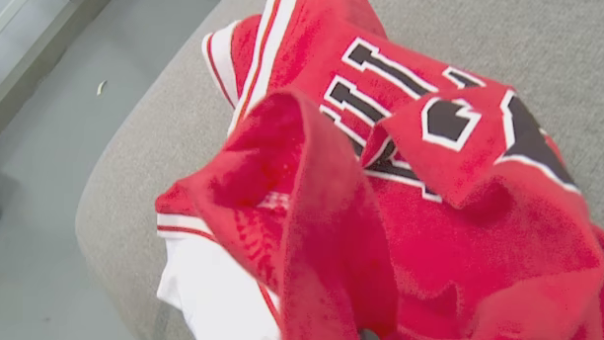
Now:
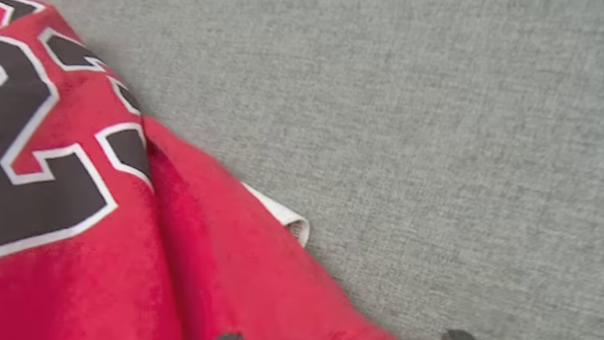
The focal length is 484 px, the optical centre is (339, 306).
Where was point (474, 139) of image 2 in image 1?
out of view
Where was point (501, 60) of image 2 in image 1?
out of view
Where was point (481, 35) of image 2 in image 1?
out of view
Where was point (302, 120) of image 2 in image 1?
out of view
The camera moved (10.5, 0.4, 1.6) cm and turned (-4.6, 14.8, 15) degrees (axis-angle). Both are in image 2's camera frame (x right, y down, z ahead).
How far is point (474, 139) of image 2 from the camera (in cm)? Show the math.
In image 1: out of view, so can't triangulate
Estimated depth ≈ 13.7 cm
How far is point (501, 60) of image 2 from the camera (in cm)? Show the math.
In image 1: out of view, so can't triangulate
Estimated depth ≈ 13.9 cm
